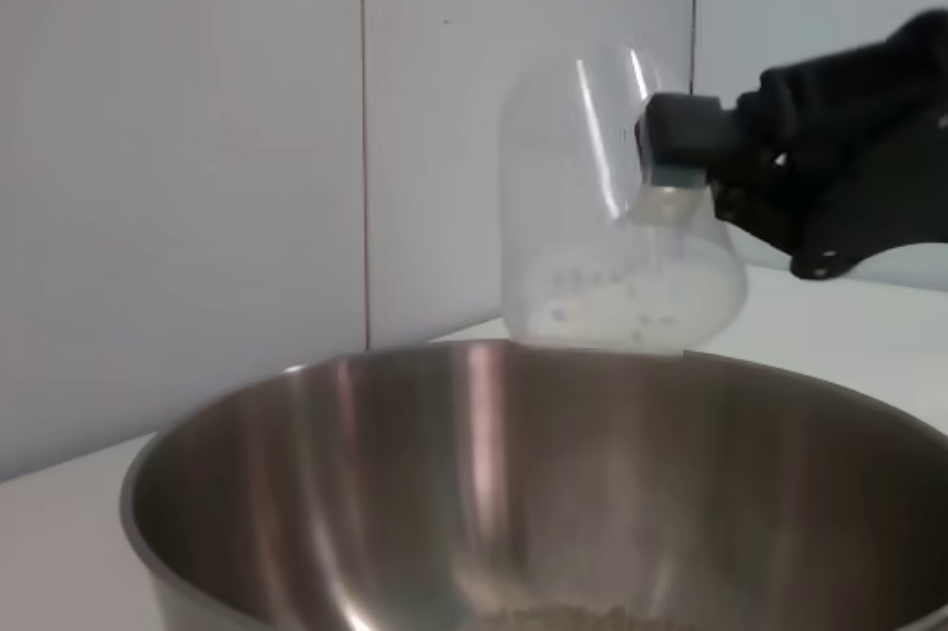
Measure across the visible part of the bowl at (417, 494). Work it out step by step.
Physical span ~ 8.2 cm
Edges: (567, 350), (567, 604)
Span in pixels = 604 - 350 = 254 px
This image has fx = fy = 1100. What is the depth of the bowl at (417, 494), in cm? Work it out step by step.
Distance from the camera = focal length * physical span / span in pixels = 1100 * 8.2 / 254 = 35.5 cm
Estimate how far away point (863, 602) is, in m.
0.295
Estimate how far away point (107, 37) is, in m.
0.525
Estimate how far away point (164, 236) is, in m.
0.561
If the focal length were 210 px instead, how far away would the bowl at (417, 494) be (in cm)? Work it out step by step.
Distance from the camera = focal length * physical span / span in pixels = 210 * 8.2 / 254 = 6.8 cm
